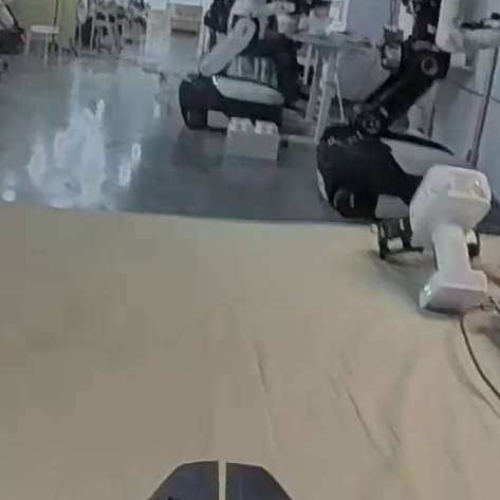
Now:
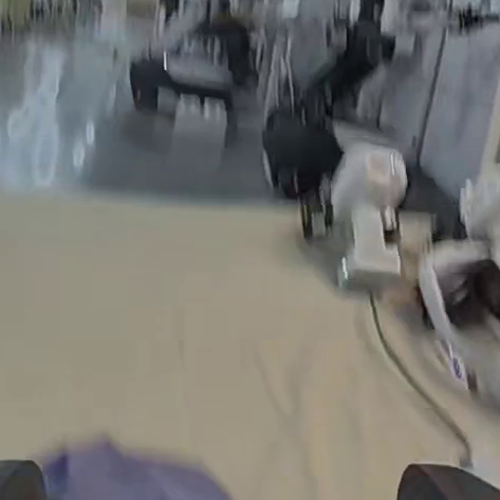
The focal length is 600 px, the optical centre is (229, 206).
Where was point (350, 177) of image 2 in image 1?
[431, 195]
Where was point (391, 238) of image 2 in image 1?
[474, 258]
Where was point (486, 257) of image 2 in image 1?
out of view
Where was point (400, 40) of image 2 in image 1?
[454, 56]
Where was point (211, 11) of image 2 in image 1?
[260, 29]
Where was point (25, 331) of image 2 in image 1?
[97, 362]
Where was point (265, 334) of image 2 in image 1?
[353, 363]
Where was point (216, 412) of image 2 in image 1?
[310, 450]
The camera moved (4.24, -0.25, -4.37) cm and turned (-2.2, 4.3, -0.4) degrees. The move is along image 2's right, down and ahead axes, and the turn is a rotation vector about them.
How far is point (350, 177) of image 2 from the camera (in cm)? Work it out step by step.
In image 1: (431, 195)
Lens distortion: too large to triangulate
Depth by eye ≈ 85.9 cm
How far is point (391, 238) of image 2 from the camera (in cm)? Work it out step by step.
In image 1: (474, 258)
Lens distortion: too large to triangulate
Depth by eye ≈ 90.7 cm
